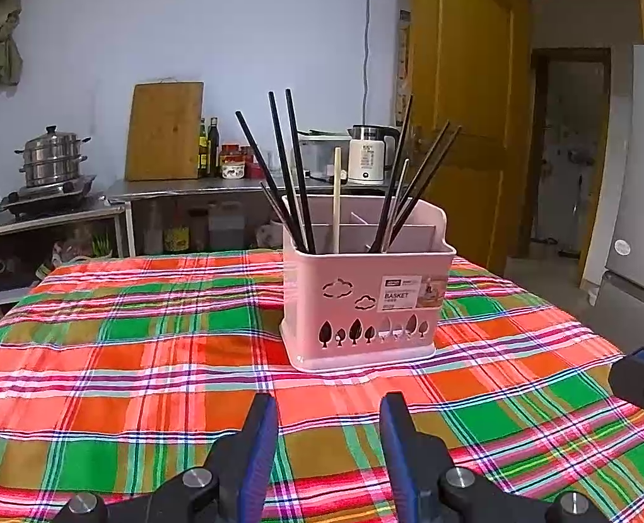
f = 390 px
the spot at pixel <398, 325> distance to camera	347 millimetres
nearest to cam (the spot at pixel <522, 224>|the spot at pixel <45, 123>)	The spot at pixel <45, 123>
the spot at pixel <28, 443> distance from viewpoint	202 millimetres
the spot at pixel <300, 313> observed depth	325 millimetres
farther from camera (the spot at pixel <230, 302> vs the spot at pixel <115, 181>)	The spot at pixel <115, 181>
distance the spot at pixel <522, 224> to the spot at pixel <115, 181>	3204 millimetres
